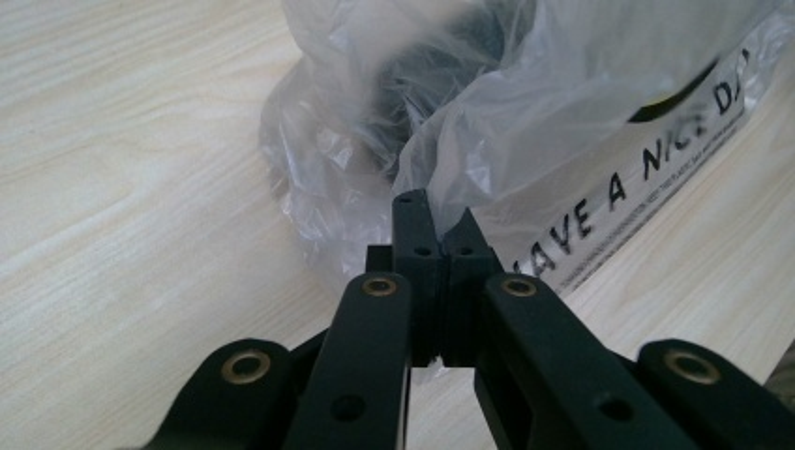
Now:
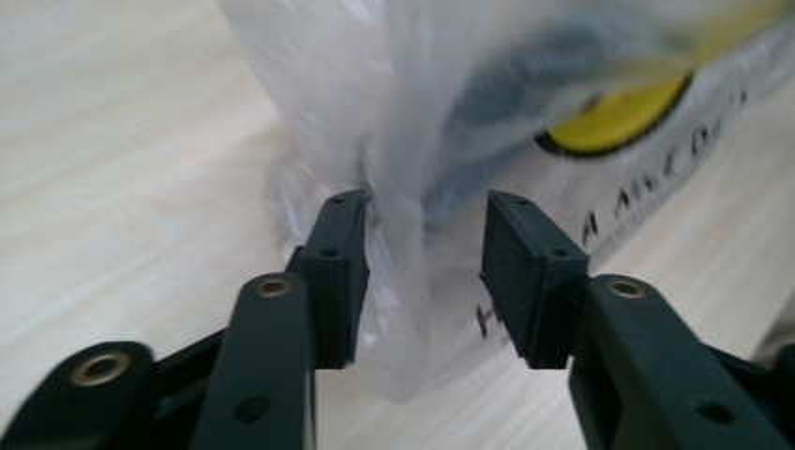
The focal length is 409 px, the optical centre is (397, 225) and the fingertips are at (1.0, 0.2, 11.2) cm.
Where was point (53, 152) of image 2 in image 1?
[5, 82]
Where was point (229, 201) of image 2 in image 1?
[218, 146]
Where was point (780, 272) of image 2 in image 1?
out of view
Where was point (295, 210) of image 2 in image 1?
[296, 158]
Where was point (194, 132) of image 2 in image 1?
[176, 64]
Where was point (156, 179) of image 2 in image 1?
[131, 117]
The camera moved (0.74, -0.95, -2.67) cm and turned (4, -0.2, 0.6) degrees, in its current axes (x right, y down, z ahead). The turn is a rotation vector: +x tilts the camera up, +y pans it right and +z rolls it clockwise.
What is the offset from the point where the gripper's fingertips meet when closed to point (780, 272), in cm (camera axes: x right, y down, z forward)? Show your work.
Match in image 1: out of view, so can't triangulate
Depth ≈ 24.2 cm
Right of the camera ≈ 22.9 cm
Down from the camera ≈ 2.8 cm
Offset = (right, down, depth) - fingertips = (22.9, 2.8, 24.2) - (1.0, 0.2, 11.2) = (21.9, 2.6, 13.0) cm
Would closing now pinch that exact spot? no
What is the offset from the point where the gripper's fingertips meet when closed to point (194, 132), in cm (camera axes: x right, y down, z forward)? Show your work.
Match in image 1: (176, 64)
Lens distortion: small
Corrected for the turn = (176, 64) rotated by (-4, 0.2, -0.6) degrees = (182, 99)
Parallax in y = 99 - 132 = -33 px
Pixels from centre = 99 - 225 = -126 px
Depth = (focal length * move down - pixels from centre * move ahead) / parallax = (409 * (-0.95) - (-126) * (-2.67)) / (-33) = (-388.55 - 336.42) / (-33) = -724.97 / (-33) = 22.0 cm
Right of the camera ≈ -11.1 cm
Down from the camera ≈ -5.1 cm
Offset = (right, down, depth) - fingertips = (-11.1, -5.1, 22.0) - (1.0, 0.2, 11.2) = (-12.1, -5.3, 10.8) cm
Would closing now pinch that exact spot? no
